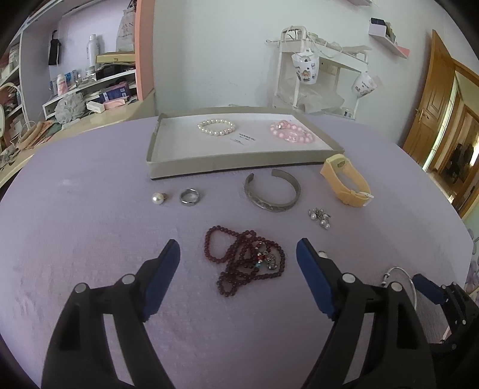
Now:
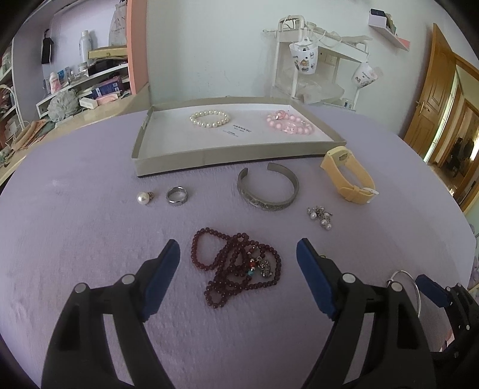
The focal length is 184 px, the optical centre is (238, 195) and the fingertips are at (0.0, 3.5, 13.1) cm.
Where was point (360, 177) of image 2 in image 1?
[357, 183]
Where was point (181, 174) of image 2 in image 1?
[193, 177]
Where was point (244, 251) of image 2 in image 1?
[252, 246]
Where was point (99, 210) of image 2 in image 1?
[114, 208]
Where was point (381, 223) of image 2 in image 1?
[376, 224]
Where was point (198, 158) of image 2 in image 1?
[208, 163]
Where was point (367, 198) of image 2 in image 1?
[363, 202]
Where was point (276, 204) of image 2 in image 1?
[280, 206]
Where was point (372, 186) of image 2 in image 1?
[368, 190]
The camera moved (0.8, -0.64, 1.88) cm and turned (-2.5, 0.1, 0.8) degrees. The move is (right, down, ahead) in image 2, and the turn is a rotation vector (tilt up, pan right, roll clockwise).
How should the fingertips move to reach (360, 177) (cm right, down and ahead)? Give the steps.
In image 1: (357, 183)
Lens distortion: too large to triangulate
Depth by eye ≈ 20.8 cm
Right of the camera ≈ 16.4 cm
Down from the camera ≈ -2.4 cm
From the fingertips = (right, down, depth) − fingertips = (16.4, -2.4, 20.8) − (0.0, 3.5, 13.1) = (16.4, -5.9, 7.7) cm
If I closed now, would that point be between the fingertips? no
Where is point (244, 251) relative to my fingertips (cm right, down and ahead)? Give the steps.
In image 1: (252, 246)
Lens distortion: small
Without the rotation = (252, 246) rotated by (2.5, -0.1, -0.8) degrees = (252, 237)
Parallax in y = 237 − 251 = -14 px
Pixels from centre = 237 − 195 = 42 px
Depth = (focal length × move down − pixels from centre × move ahead) / parallax = (184 × (-0.64) − 42 × 1.88) / (-14) = (-117.76 − 78.96) / (-14) = -196.72 / (-14) = 14.1 cm
Right of the camera = (x − centre x) × depth / focal length = (244 − 238) × 14.1 / 184 = 0.5 cm
Down from the camera = (y − centre y) × depth / focal length = (251 − 195) × 14.1 / 184 = 4.3 cm
From the fingertips = (right, down, depth) − fingertips = (0.5, 4.3, 14.1) − (0.0, 3.5, 13.1) = (0.5, 0.8, 1.0) cm
If I closed now, would that point be between the fingertips? maybe
